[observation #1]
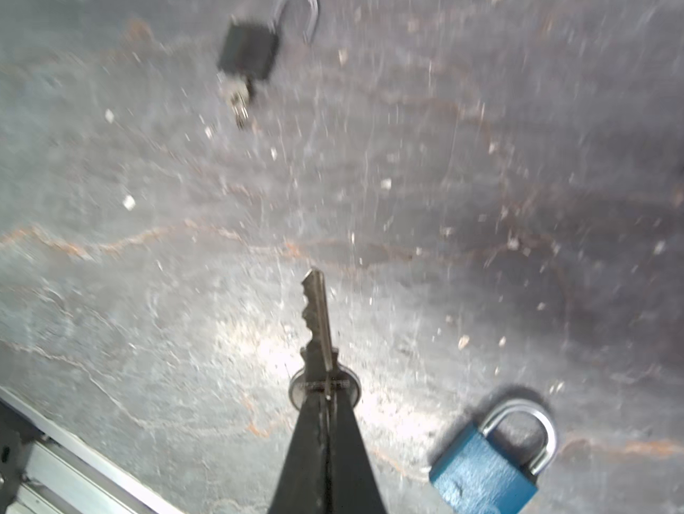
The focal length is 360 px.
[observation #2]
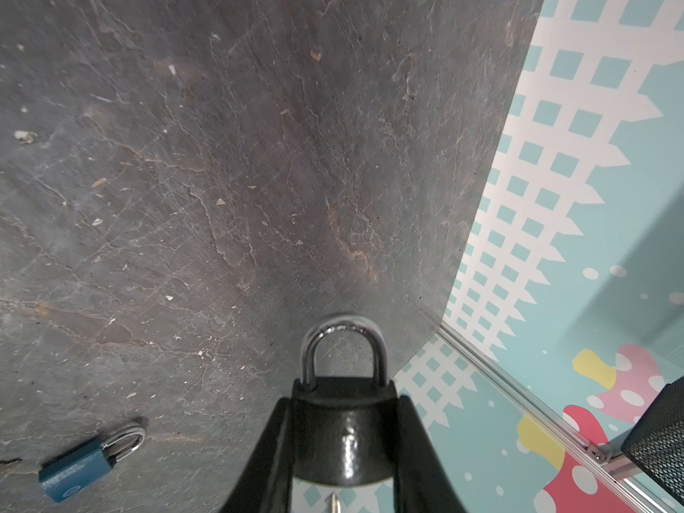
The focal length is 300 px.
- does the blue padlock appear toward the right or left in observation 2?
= left
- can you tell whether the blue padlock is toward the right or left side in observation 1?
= right
